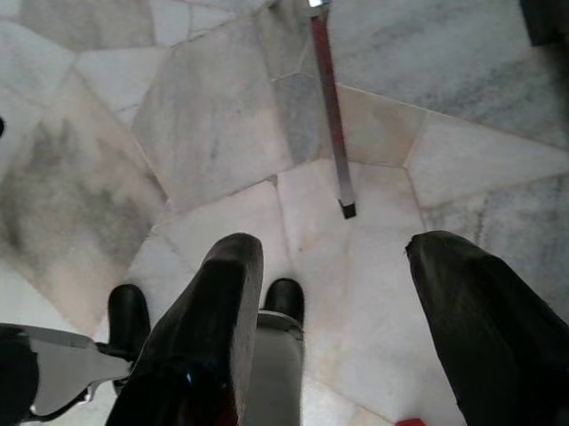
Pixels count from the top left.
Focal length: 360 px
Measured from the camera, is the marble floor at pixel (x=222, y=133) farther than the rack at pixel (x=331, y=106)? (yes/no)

yes

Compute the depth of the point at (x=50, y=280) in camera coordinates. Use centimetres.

66.8 centimetres

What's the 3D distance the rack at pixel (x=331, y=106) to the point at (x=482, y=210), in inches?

14.4 inches

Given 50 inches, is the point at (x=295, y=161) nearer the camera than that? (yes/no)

yes

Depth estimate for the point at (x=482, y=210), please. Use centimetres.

63.0 centimetres

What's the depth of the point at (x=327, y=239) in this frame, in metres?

0.640 metres

